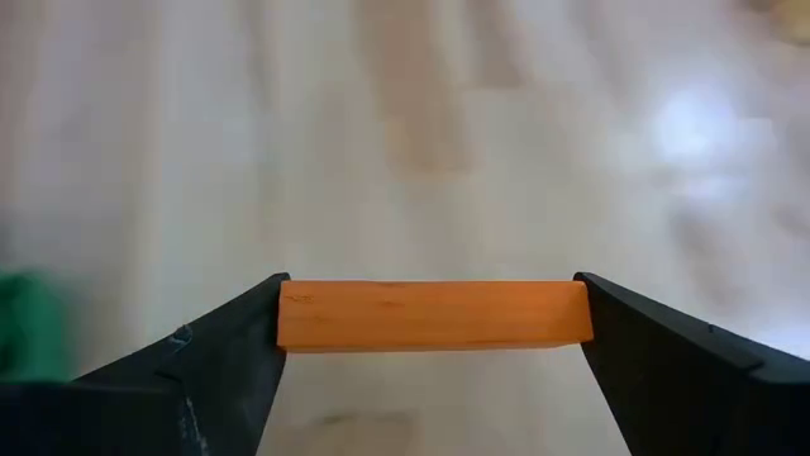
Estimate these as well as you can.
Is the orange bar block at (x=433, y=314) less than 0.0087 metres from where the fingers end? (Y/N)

N

